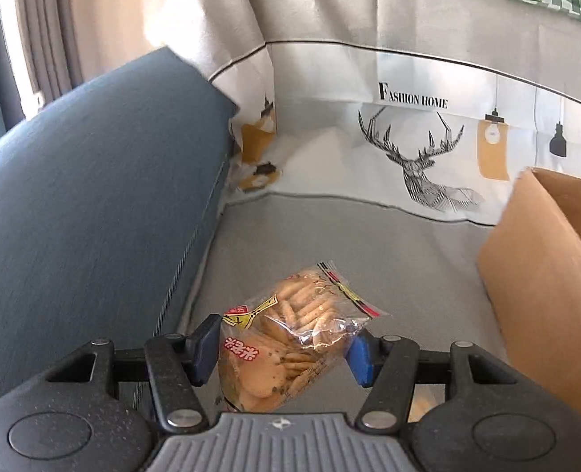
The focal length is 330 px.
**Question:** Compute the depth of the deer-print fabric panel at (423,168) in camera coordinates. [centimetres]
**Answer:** Estimated at 48.1 centimetres.

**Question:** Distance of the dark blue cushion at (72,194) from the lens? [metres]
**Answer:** I'd say 0.157 metres.

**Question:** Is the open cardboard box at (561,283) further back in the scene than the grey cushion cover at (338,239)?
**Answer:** No.

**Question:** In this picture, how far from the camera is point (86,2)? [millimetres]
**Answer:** About 532 millimetres from the camera.

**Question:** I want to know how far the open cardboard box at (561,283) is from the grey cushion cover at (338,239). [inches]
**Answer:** Roughly 8.9 inches.

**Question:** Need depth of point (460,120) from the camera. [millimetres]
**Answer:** Looks like 482 millimetres.

